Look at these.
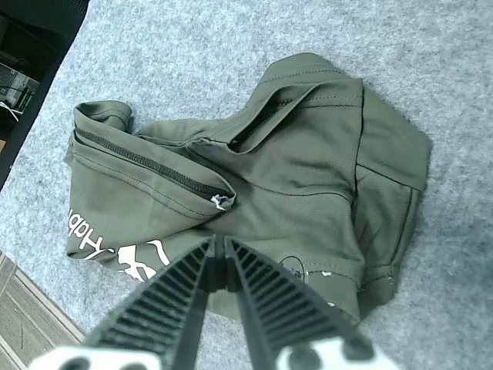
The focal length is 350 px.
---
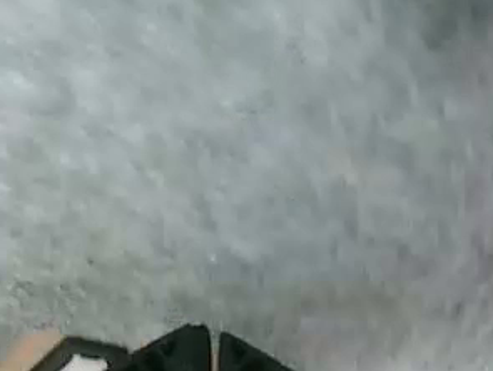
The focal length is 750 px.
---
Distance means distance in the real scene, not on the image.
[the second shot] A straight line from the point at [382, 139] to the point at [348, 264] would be 4.0 cm long.
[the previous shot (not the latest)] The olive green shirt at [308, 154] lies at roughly 23.6 cm from the camera.
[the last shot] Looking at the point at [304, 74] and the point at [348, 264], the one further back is the point at [348, 264].
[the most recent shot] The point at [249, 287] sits 20.0 cm from the camera.
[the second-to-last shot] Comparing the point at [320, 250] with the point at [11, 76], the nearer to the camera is the point at [320, 250].
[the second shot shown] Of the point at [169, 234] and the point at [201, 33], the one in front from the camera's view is the point at [201, 33].
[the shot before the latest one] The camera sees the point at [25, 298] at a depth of 124.4 cm.
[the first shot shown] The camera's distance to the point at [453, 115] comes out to 21.6 cm.
